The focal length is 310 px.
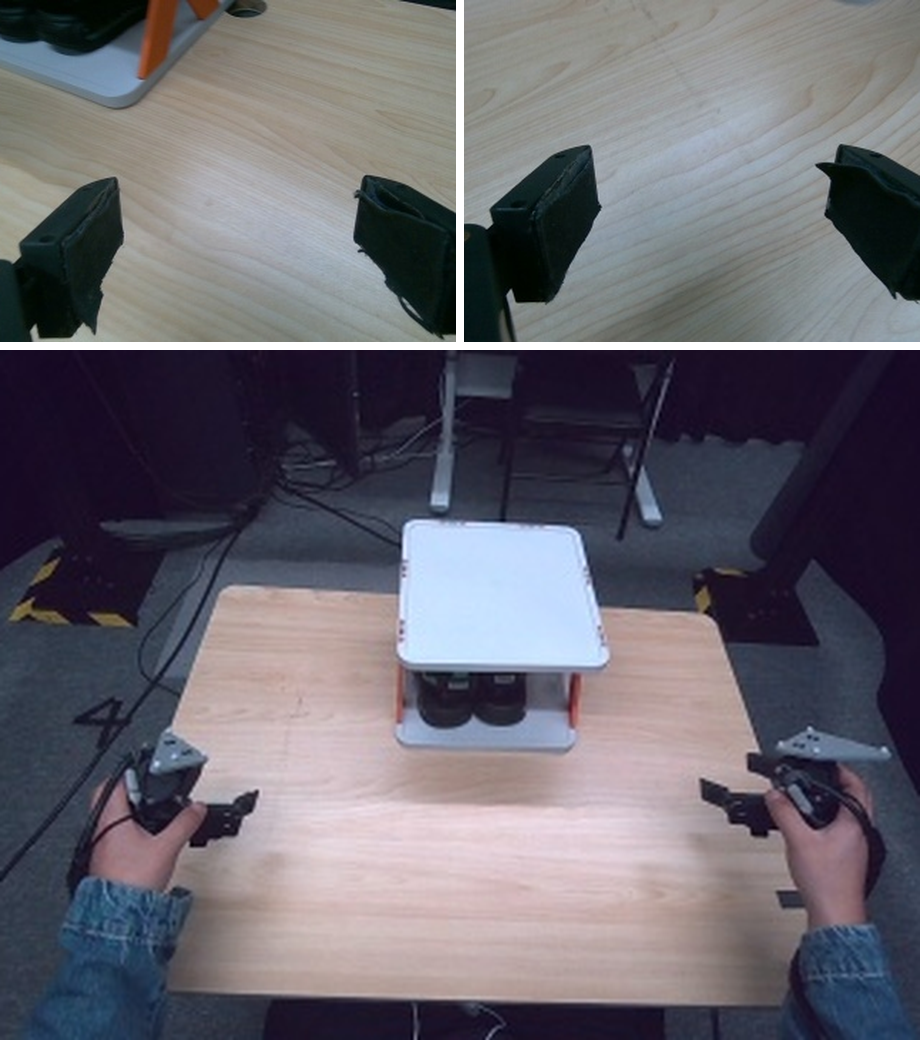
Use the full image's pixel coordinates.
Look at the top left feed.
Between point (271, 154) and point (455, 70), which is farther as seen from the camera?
point (455, 70)

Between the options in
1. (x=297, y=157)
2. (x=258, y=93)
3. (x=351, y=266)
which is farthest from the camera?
(x=258, y=93)

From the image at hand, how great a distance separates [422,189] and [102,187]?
0.697ft

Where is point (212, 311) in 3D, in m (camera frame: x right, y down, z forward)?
(-0.009, 0.078, 0.170)

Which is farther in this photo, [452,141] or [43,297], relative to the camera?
[452,141]

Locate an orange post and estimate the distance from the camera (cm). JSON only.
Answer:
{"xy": [156, 33], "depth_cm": 25.3}

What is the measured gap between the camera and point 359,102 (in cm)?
26.5

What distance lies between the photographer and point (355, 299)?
17.5 centimetres

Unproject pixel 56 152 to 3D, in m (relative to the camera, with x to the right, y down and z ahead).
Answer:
(-0.134, -0.014, 0.233)

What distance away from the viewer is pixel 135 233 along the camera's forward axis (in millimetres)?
196

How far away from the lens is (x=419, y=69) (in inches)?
11.48

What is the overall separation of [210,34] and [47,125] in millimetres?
184

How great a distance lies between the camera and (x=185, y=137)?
243 millimetres

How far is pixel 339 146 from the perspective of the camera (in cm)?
23.8

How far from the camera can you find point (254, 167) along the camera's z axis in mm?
227

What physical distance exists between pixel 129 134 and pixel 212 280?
133mm

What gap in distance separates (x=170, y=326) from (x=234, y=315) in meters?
0.04

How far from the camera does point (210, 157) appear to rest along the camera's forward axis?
0.23 m
